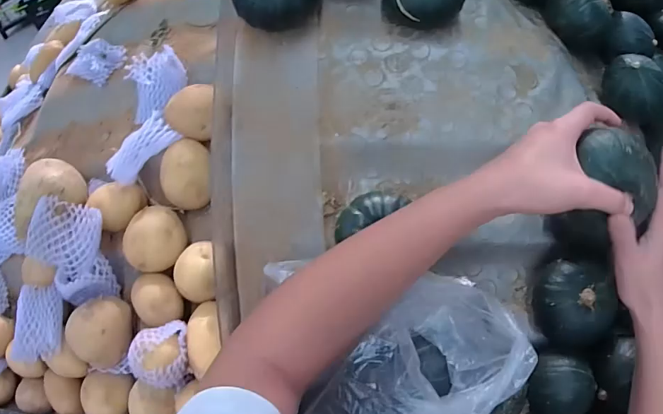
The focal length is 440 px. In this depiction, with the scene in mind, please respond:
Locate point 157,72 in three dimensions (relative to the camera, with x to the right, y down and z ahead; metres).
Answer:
(-0.222, -0.178, 0.505)

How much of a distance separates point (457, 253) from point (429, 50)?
24.3 cm

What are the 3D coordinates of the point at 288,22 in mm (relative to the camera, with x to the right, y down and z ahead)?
(-55, -213, 465)

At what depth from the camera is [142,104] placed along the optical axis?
512 millimetres

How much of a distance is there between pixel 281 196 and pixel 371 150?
0.362 feet

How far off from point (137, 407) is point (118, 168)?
0.263 meters

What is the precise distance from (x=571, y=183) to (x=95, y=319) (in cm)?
46.9

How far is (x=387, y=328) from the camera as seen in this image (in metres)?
0.304

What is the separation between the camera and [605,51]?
51.4cm

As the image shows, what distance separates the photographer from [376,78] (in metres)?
0.496

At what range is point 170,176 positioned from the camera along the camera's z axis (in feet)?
1.516

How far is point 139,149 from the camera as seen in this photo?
1.463ft

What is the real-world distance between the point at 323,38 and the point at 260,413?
0.422 meters

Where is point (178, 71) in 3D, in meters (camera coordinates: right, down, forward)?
(-0.192, -0.175, 0.503)

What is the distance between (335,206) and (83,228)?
0.285 m

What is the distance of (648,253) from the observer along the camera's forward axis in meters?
0.282

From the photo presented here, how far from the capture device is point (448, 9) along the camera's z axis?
0.458 metres

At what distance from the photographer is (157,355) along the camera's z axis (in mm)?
389
